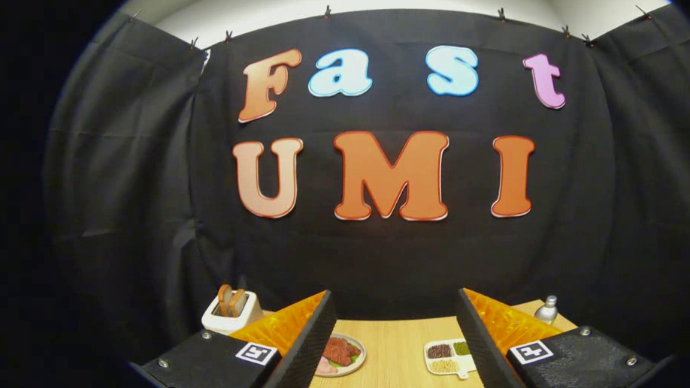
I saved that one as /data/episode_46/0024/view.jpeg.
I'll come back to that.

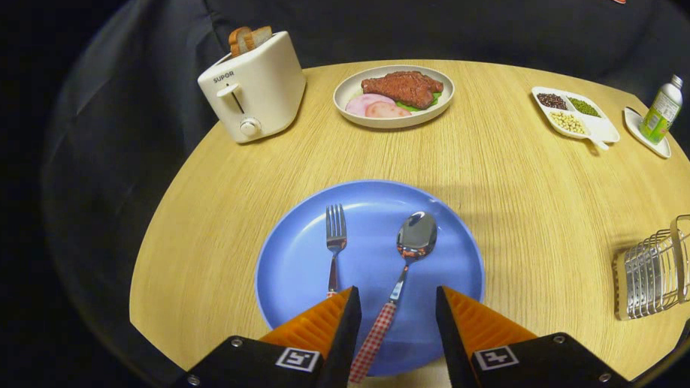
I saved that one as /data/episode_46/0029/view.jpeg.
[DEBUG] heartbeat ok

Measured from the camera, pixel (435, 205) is 8.8 inches away.
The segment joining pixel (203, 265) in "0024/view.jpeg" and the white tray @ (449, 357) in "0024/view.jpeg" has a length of 39.4 inches.
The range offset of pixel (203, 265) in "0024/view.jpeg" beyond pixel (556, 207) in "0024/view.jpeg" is 12.5 inches.
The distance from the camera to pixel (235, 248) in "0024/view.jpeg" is 37.0 inches.
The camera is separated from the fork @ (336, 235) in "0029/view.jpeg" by 9.7 inches.
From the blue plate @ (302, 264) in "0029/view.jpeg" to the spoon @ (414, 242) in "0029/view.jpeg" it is 4.4 inches.
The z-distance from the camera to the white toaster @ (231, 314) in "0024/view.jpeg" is 19.2 inches.
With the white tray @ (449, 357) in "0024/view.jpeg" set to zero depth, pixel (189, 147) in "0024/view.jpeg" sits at 19.4 inches.
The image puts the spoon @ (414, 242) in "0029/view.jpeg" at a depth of 8.2 inches.
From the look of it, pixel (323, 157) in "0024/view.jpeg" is 30.8 inches from the camera.
